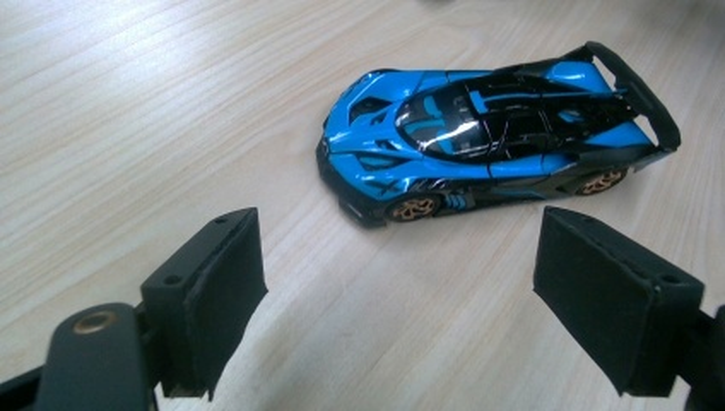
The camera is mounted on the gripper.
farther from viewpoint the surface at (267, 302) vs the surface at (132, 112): The surface at (132, 112).
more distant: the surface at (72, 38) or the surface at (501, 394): The surface at (72, 38).
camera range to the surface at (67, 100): 168 mm.
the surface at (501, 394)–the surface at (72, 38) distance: 254 mm.
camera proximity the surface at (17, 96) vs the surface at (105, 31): The surface at (17, 96).
